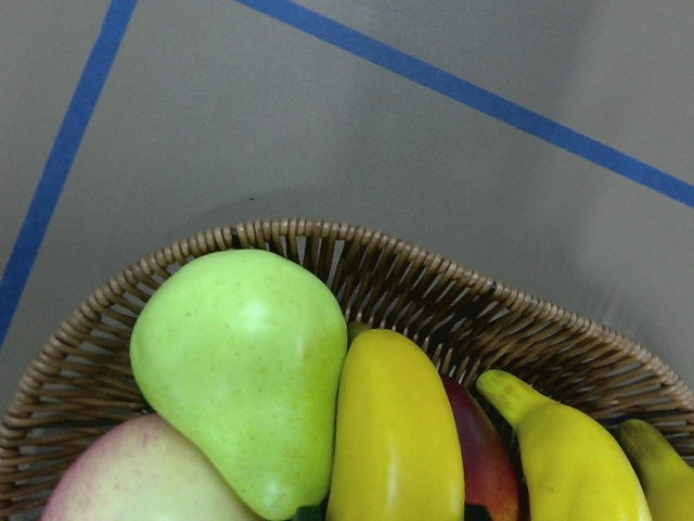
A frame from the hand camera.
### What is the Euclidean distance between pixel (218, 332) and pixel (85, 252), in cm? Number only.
10.5

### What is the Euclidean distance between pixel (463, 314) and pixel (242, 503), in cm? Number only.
11.3

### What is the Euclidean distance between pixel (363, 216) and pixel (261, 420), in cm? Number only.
11.1

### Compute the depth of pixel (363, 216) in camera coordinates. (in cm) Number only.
23.5

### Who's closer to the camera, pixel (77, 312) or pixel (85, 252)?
pixel (77, 312)

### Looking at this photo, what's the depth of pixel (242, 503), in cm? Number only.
16.2

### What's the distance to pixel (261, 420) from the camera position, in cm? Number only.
15.5

